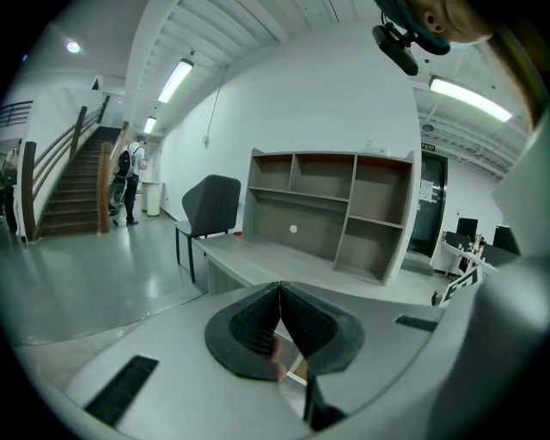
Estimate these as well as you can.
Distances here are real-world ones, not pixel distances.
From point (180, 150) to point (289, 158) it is two thousand two hundred ninety-four millimetres.
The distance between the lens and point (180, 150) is one thousand eight hundred fifty-eight millimetres.
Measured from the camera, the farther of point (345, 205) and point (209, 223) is point (209, 223).
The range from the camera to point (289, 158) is seven hundred nineteen millimetres.
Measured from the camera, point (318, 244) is seven hundred eighteen millimetres away.
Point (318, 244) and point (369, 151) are five hundred thirty-eight millimetres apart.
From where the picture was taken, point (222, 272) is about seven hundred thirty-seven millimetres away.
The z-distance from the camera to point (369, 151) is four hundred forty-nine millimetres.
